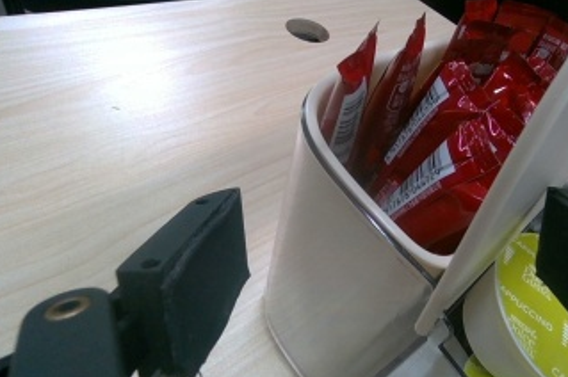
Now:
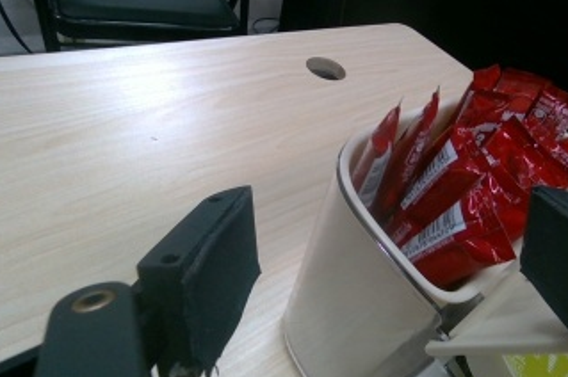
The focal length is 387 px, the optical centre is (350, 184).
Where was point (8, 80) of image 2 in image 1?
out of view
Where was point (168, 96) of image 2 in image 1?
[132, 63]
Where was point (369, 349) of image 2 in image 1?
[352, 327]
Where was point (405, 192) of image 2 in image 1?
[389, 145]
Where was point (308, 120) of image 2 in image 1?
[289, 84]
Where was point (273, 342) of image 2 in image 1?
[253, 323]
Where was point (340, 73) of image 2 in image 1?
[323, 35]
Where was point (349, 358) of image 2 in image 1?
[332, 338]
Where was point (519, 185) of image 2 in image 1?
[523, 124]
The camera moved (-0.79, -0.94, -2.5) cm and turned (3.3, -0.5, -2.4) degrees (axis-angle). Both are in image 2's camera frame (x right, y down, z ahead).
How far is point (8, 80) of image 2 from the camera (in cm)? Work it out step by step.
In image 1: out of view, so can't triangulate
Depth by eye ≈ 29.5 cm
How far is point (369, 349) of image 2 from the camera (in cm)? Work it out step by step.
In image 1: (352, 327)
Lens distortion: small
Without the rotation = (352, 327) rotated by (-3.3, 0.5, 2.4) degrees = (349, 353)
Shift in x = 349 − 369 = -20 px
Pixels from centre = 349 − 350 = -1 px
Depth = (focal length × move right − pixels from centre × move ahead) / shift = (387 × (-0.79) − (-1) × (-2.5)) / (-20) = (-305.73 − 2.5) / (-20) = -308.23 / (-20) = 15.4 cm
